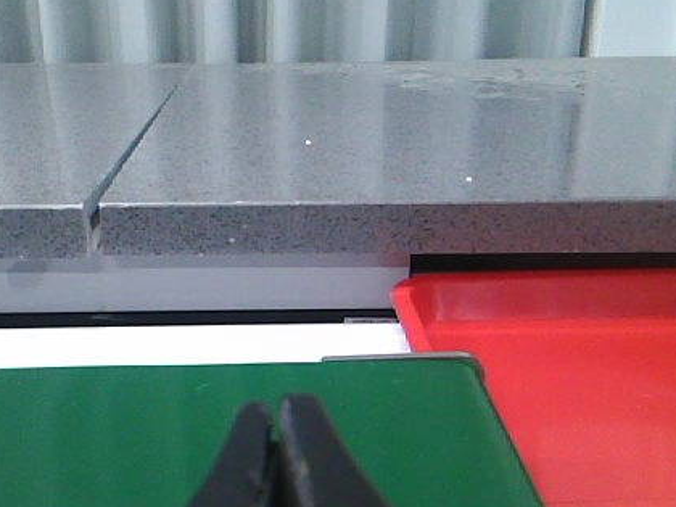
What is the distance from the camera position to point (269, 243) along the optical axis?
1.736 feet

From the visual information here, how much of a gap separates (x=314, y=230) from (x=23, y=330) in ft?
0.713

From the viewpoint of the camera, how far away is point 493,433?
1.090ft

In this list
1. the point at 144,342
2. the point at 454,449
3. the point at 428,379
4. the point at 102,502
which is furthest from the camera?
the point at 144,342

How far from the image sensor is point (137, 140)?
26.79 inches

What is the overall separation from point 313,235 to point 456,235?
0.095m

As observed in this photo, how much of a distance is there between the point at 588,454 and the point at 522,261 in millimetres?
161

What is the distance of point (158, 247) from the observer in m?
0.525

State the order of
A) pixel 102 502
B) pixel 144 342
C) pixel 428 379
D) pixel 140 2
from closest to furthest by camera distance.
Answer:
pixel 102 502 < pixel 428 379 < pixel 144 342 < pixel 140 2

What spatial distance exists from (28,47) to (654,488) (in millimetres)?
960

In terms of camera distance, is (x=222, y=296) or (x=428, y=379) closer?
(x=428, y=379)

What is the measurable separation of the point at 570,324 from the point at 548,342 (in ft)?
0.093

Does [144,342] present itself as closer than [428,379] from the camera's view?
No

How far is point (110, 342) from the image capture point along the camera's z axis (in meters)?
0.531

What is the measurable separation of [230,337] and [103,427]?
219 millimetres

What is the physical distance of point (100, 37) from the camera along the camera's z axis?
1.061m

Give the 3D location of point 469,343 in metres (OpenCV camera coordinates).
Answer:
(0.087, 0.060, 0.532)

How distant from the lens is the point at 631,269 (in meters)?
0.560

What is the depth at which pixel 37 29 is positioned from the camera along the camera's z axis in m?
1.033

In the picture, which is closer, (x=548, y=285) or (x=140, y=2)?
(x=548, y=285)

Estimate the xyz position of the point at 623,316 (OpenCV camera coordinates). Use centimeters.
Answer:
(19.5, 4.3, 56.1)

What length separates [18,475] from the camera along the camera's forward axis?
0.300 meters

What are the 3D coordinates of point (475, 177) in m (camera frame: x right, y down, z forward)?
(0.098, -0.054, 0.572)
